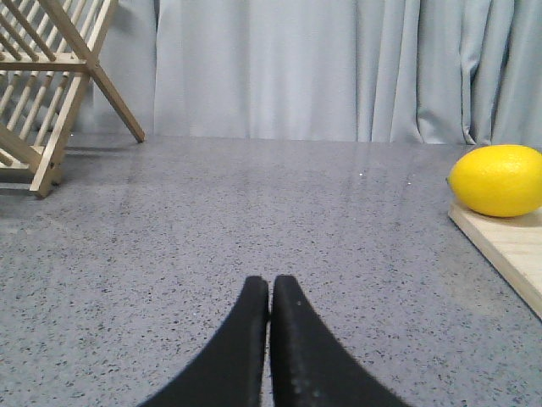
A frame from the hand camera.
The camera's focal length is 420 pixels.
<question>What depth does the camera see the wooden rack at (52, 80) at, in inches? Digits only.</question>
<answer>22.6</answer>
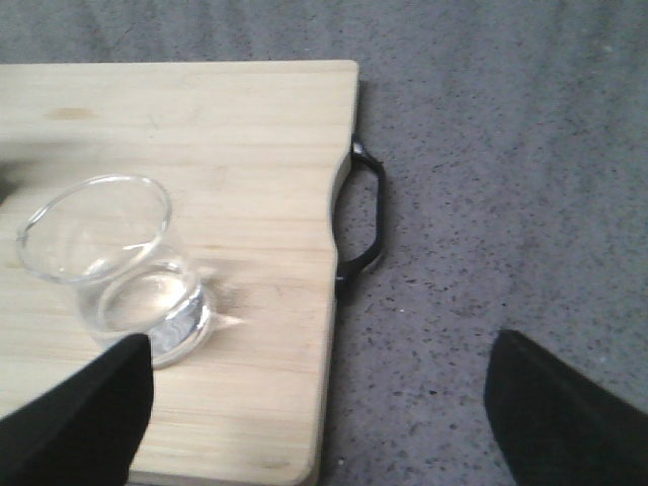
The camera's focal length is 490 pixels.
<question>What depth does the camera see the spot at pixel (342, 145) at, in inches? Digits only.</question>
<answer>11.1</answer>
